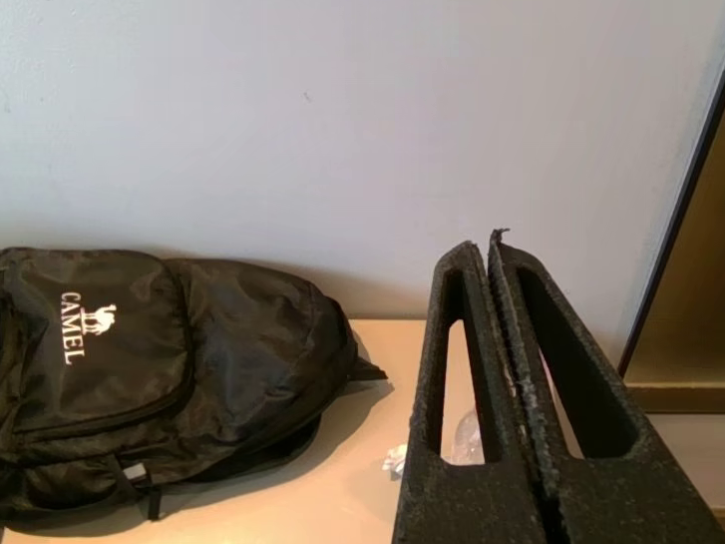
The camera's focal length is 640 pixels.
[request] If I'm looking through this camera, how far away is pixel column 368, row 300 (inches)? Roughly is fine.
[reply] It's roughly 34 inches from the lens.
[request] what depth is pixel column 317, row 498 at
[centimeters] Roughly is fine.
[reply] Roughly 70 centimeters from the viewpoint.
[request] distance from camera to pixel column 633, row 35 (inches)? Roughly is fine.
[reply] About 23 inches.
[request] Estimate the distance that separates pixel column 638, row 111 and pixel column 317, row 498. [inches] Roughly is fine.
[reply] It comes to 21 inches.
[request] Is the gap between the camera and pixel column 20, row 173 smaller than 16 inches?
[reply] no
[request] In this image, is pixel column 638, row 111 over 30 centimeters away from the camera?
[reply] yes
